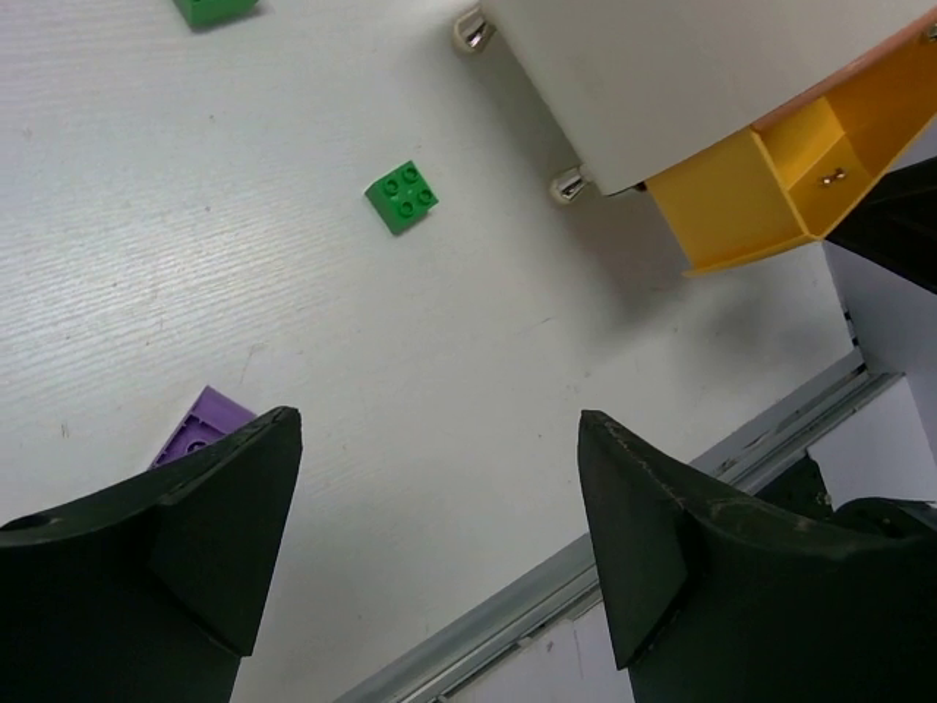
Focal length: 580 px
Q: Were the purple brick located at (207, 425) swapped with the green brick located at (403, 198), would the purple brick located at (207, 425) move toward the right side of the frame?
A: Yes.
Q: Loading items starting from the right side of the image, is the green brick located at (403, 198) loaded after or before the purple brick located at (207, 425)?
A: Before.
